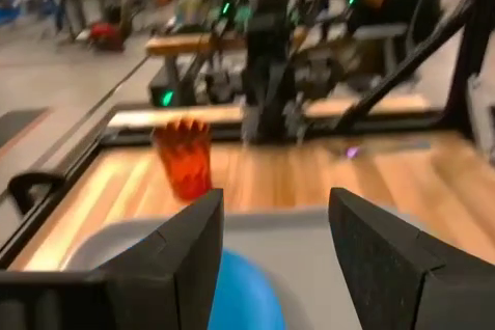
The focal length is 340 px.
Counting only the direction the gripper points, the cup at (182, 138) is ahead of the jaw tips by 40.8 centimetres.
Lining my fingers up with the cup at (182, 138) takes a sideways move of 12.0 centimetres to the left.
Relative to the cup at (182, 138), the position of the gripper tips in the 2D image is lower.
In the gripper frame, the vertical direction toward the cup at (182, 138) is down.
